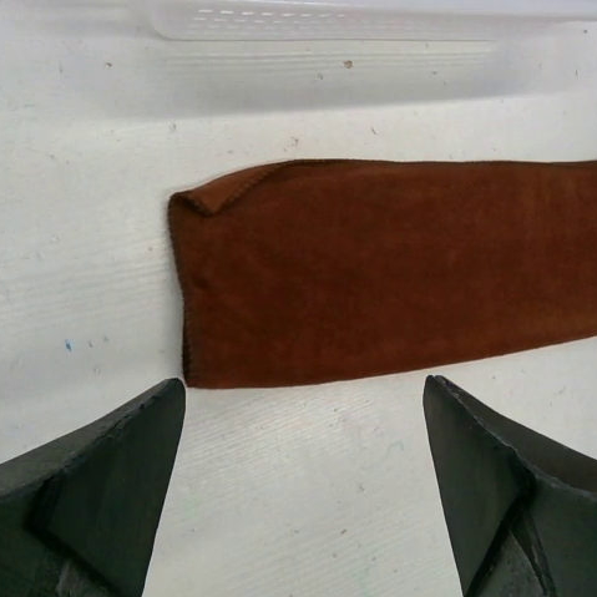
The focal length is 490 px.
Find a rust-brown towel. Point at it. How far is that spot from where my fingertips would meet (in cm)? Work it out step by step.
Where the fingertips would meet: pixel (305, 383), depth ≈ 14.8 cm
Rust-brown towel: pixel (325, 271), depth ≈ 30.7 cm
Forward = object depth - fingertip depth = 30.7 - 14.8 = 15.9 cm
Right of the fingertips ≈ 0.4 cm
Down from the fingertips ≈ -4.5 cm
Straight-line distance = √(forward² + right² + down²) = √(15.9² + 0.4² + (-4.5)²) = 16.5 cm
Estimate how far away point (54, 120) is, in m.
0.254
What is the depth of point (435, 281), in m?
0.341
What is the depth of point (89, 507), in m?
0.086
